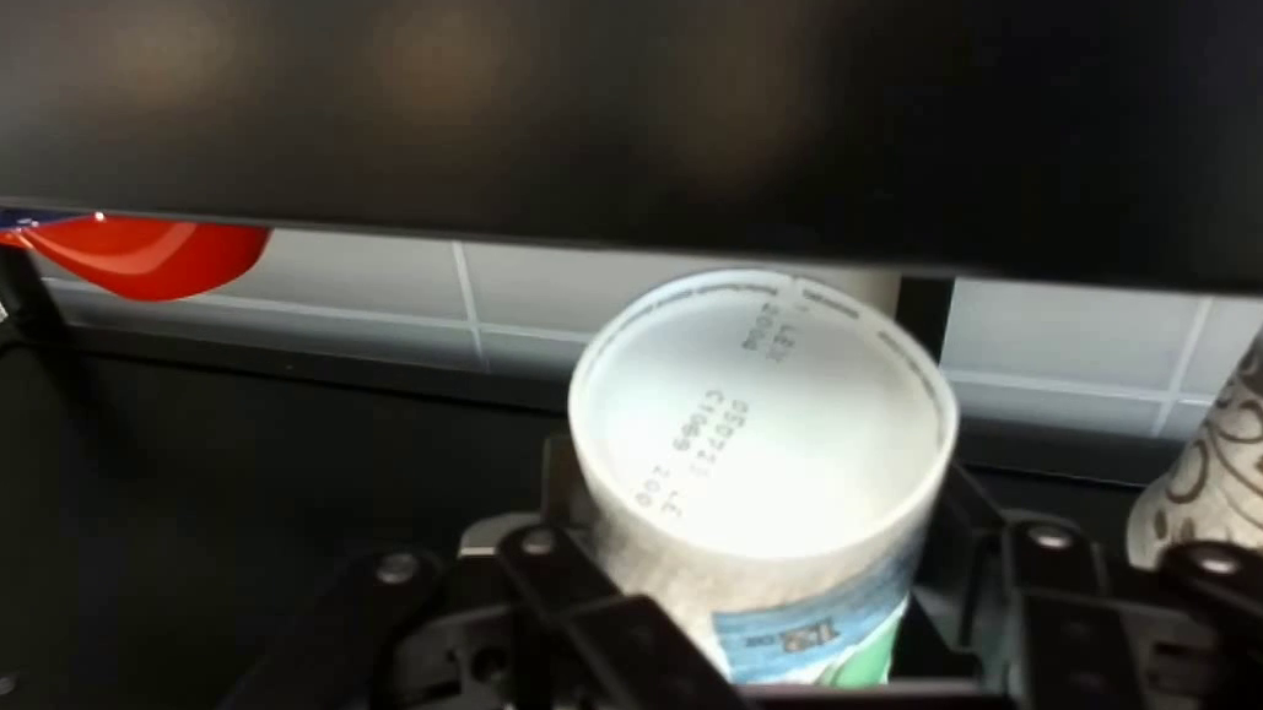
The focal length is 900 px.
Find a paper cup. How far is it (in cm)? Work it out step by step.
Location: (762, 405)
Endpoints: (570, 420), (924, 525)
Span in the image = sqrt((924 - 570)^2 + (525 - 420)^2) = 369 px
Real span ≈ 5.7 cm
Distance = focal length * real span / span in the image = 900 * 5.7 / 369 = 13.9 cm
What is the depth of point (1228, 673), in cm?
11.4
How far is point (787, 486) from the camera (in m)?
0.139
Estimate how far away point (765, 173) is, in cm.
10.7
